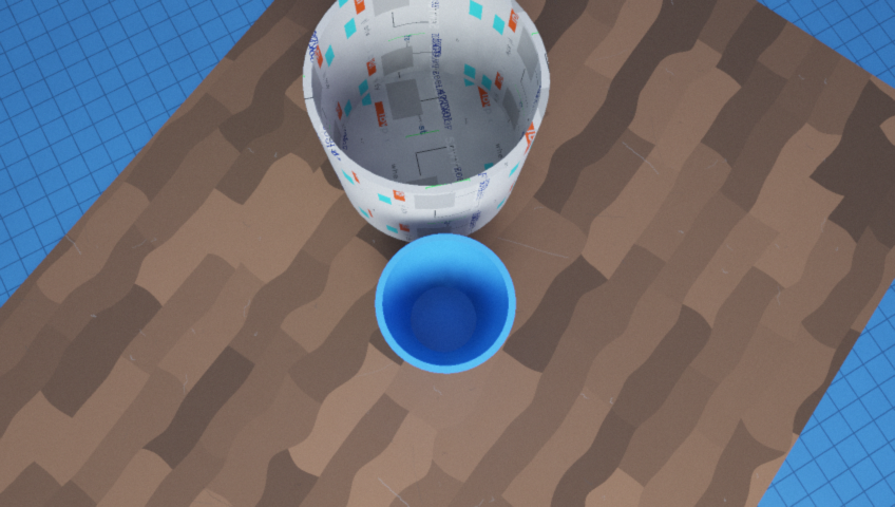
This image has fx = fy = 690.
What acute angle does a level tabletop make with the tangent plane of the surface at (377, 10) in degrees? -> 89
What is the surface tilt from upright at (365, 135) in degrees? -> 90
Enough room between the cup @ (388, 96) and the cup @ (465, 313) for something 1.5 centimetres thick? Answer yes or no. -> no
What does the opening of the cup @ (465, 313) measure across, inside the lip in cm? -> 4.8
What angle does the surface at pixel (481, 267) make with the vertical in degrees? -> 8
